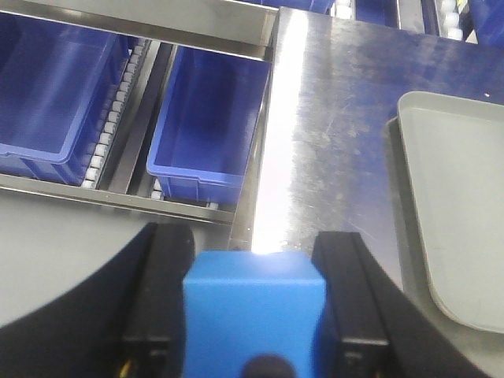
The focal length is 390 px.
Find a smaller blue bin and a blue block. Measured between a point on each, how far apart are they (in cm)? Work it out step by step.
Smaller blue bin: pixel (61, 70), depth ≈ 105.9 cm
Blue block: pixel (253, 305), depth ≈ 8.4 cm
Difference in the image plane ≈ 58.4 cm
Depth difference = 105.9 - 8.4 = 97.5 cm
Straight-line distance = √(difference in the image plane² + depth difference²) = √(58.4² + 97.5²) = 113.7 cm
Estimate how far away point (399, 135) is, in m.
0.40
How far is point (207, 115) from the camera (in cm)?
104.7
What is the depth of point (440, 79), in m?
0.46
